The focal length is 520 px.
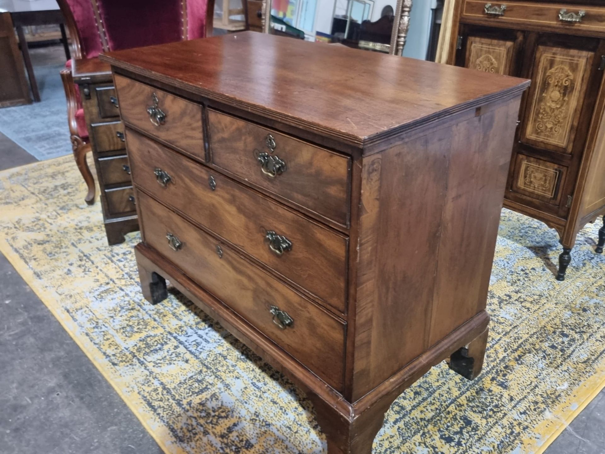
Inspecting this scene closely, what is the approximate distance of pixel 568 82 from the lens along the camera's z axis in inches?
74.1

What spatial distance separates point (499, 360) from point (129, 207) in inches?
64.7

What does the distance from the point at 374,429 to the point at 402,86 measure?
2.68 feet

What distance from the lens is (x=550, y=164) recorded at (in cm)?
203

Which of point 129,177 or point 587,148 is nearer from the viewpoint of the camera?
point 587,148

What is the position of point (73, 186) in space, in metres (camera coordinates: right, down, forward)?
(-1.27, -0.22, 2.88)

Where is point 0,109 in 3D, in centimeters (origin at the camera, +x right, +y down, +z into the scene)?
(-245, -95, 421)

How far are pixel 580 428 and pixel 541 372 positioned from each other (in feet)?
0.70

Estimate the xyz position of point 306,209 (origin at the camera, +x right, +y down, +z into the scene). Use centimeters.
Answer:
(1, -4, 110)

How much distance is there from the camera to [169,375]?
1.61 m

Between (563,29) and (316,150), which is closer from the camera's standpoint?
(316,150)

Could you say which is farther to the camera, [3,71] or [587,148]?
[3,71]

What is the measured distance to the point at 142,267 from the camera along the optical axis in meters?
1.89

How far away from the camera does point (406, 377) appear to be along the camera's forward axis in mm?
1294

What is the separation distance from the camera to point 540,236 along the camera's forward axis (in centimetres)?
237

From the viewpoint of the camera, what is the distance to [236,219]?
1.34 meters

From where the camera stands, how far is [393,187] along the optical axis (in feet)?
3.35

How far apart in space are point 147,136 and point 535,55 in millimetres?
1446

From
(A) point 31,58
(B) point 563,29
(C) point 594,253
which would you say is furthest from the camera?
(A) point 31,58

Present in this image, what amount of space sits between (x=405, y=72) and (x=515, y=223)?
1.42 m

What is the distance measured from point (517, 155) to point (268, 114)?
1431 millimetres

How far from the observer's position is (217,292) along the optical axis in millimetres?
1548

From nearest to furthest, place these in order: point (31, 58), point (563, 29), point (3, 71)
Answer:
point (563, 29)
point (3, 71)
point (31, 58)
